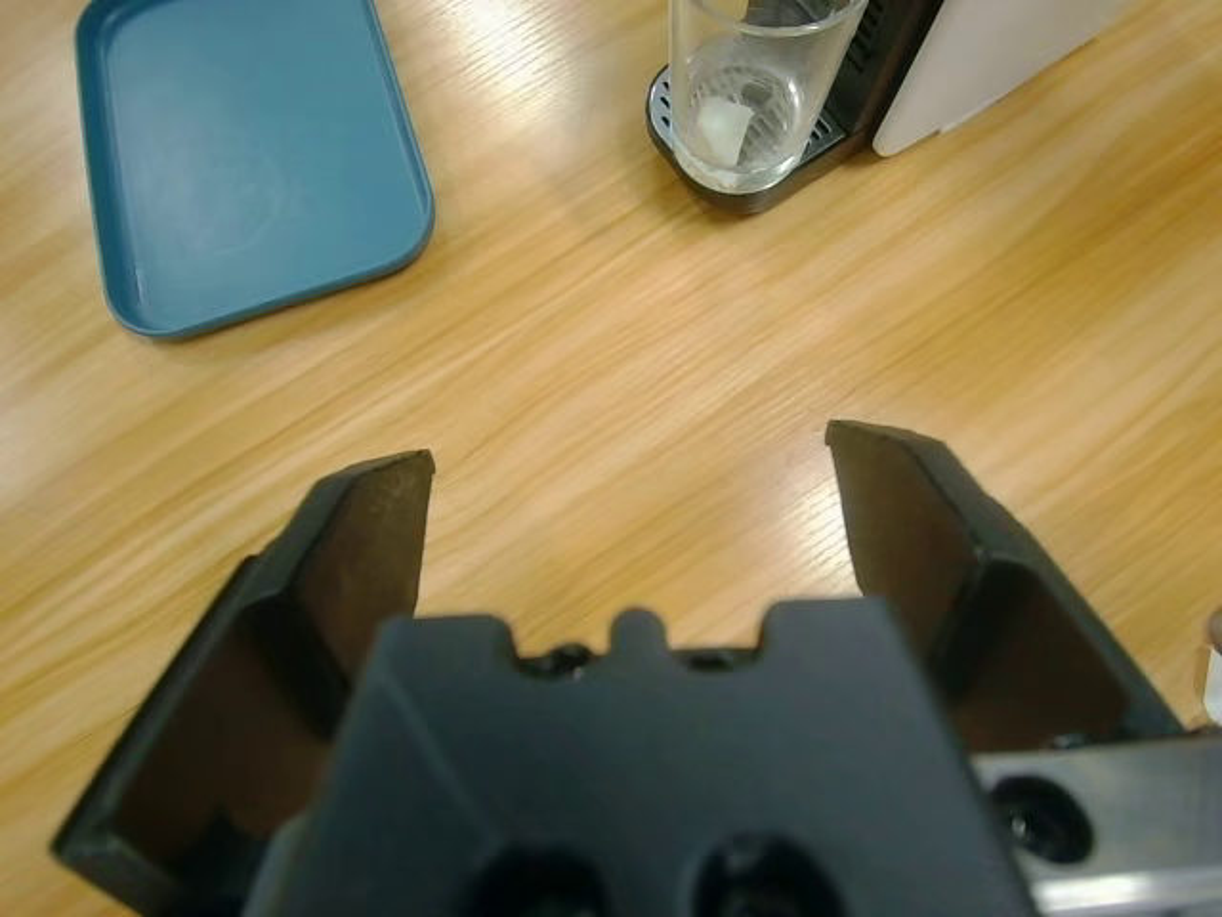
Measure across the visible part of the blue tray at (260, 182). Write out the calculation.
True span ≈ 17.6 cm
Opposite edges: (91, 174), (411, 133)
Span in pixels = √((411 − 91)² + (174 − 133)²) = 323 px
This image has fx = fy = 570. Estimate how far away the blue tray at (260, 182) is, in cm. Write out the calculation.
Depth = focal length × true span / span in pixels = 570 × 17.6 / 323 = 31.1 cm
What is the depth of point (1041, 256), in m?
0.29
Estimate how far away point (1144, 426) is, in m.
0.27
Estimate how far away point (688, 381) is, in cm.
27.8
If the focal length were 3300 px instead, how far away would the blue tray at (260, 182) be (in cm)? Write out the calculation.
Depth = focal length × true span / span in pixels = 3300 × 17.6 / 323 = 179.8 cm
